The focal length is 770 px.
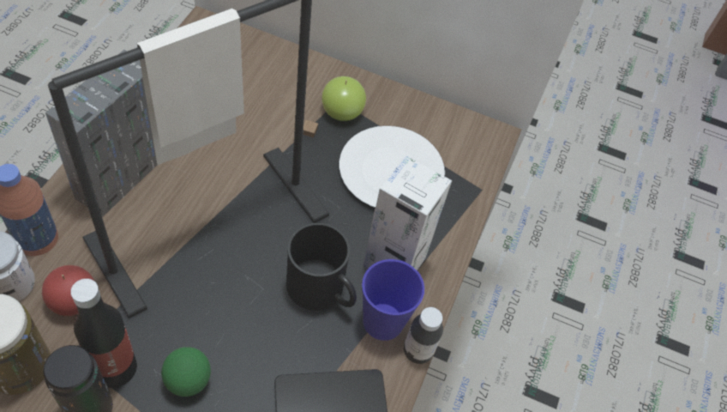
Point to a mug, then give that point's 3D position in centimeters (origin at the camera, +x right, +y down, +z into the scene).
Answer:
[320, 258], at (-6.8, 8.3, 121.9)

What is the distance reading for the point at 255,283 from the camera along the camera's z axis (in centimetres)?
119.3

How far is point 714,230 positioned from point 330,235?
1.508m

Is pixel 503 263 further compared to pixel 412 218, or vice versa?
pixel 503 263

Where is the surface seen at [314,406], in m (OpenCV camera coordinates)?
(-0.069, 0.281, 1.085)

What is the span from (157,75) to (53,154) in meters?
1.372

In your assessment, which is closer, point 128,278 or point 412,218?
point 412,218

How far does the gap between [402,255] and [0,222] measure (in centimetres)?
130.7

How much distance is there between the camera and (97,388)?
969 mm

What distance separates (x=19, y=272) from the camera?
1.089 meters

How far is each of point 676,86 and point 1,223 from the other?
6.860ft

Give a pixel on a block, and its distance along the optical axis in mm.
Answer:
[309, 128], 1362 mm

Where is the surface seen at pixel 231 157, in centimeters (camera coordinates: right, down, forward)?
(-22.7, -8.3, 132.4)

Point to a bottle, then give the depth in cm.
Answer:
[26, 212], 109.0 cm

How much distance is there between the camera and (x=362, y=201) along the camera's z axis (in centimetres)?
130.2

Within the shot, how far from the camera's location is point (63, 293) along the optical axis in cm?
108.2

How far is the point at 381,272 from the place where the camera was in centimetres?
112.7

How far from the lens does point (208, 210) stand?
4.130ft

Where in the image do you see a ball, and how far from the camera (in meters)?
(186, 372), 1.035 meters

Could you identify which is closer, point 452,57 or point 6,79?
point 452,57

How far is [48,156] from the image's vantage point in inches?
83.62
